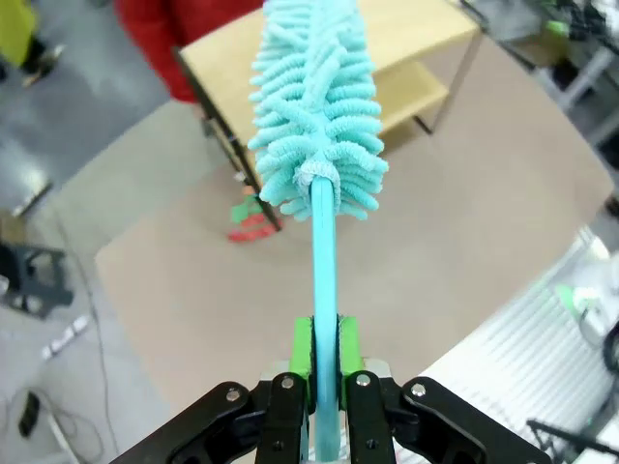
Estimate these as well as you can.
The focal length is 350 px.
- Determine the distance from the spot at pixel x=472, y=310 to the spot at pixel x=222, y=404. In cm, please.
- 65.4cm.
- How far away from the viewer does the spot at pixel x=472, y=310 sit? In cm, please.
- 64.3cm.
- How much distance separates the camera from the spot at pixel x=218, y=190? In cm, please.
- 73.3cm.
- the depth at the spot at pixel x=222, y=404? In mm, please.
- 93mm.
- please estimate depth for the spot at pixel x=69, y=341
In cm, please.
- 153.3cm.
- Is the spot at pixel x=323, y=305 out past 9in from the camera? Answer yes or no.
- No.
